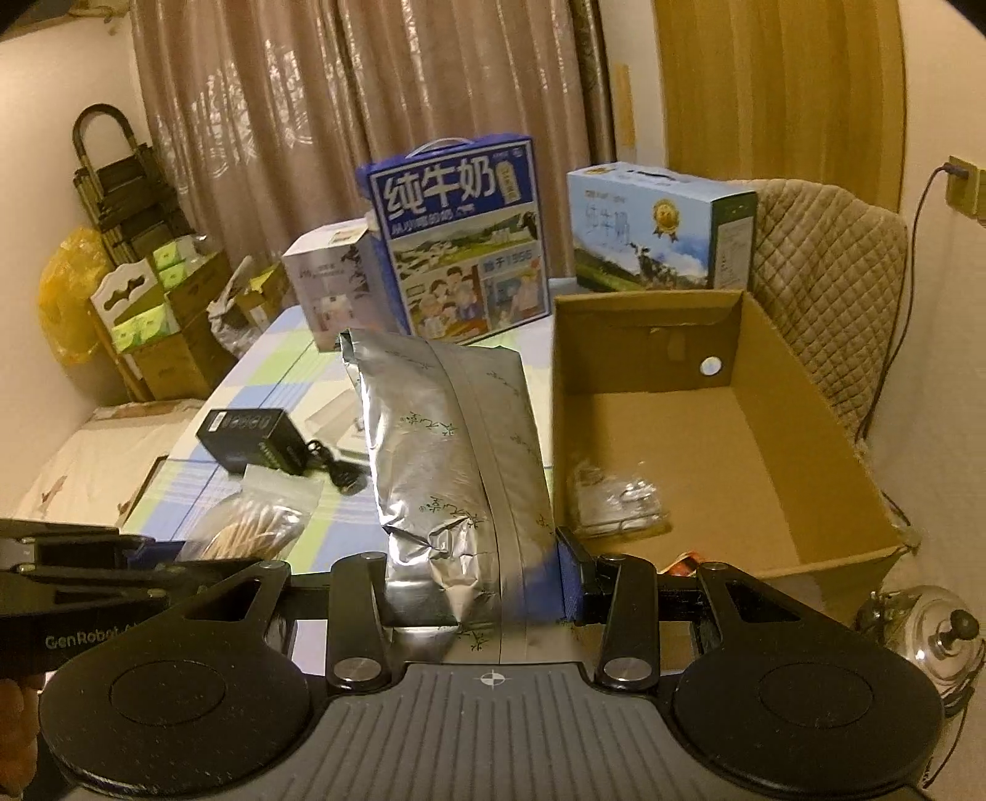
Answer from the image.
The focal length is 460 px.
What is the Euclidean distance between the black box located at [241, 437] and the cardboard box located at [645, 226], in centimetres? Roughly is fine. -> 58 centimetres.
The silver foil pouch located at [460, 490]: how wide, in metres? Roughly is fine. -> 0.05 metres.
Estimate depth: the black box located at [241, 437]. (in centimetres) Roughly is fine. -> 47 centimetres.
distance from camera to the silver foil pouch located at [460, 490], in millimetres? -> 118 millimetres.
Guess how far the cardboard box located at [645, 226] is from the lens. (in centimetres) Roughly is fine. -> 57 centimetres.
